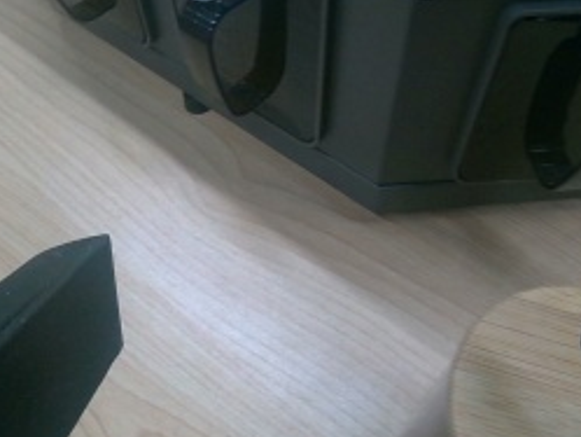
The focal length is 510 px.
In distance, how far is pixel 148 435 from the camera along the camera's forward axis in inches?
6.99

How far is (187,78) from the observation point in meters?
0.249

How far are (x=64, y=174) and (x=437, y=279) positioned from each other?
17.8cm

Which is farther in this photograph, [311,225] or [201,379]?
[311,225]

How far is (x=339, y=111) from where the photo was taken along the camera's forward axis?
186 millimetres

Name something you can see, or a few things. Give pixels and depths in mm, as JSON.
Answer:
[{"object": "round light-wood lid", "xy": [533, 405], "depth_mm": 103}]

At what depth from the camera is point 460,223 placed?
225 mm

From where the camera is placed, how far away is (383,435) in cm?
17.6

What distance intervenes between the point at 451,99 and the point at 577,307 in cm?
7.9

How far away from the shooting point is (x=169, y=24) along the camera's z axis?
22.5 cm

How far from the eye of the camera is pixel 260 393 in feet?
0.606

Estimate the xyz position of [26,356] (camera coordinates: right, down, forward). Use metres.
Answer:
(-0.034, 0.018, 0.067)

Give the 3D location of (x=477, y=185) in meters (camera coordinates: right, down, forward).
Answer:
(0.077, -0.013, 0.207)

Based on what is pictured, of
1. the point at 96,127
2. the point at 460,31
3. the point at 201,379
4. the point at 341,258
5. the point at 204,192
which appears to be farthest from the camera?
the point at 96,127

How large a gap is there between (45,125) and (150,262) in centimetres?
10.5

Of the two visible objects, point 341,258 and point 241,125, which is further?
point 241,125

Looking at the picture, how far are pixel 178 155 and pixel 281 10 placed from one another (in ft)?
0.330

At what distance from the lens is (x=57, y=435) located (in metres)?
0.074
